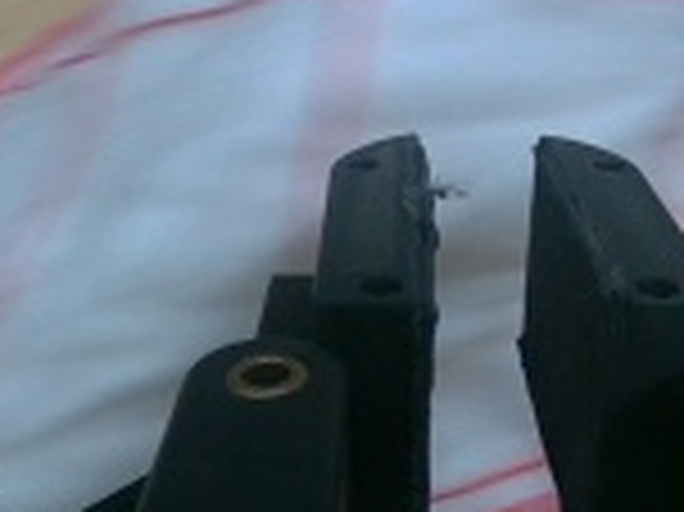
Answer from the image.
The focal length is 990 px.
**Question:** Of the cloth at (446, 6) and the spot at pixel (627, 242), which has the smaller depth? Tell me briefly.
**Answer:** The spot at pixel (627, 242) sits closer.

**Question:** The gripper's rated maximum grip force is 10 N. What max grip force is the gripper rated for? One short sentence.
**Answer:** The gripper is rated for a maximum grip force of 10 N.

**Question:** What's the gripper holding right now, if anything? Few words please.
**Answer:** Nothing, jaws are empty

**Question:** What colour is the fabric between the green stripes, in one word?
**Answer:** White - the stripes are pink/red, though, not green.

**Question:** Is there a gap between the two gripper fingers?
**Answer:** Yes, the two fingers are apart with a gap between them.

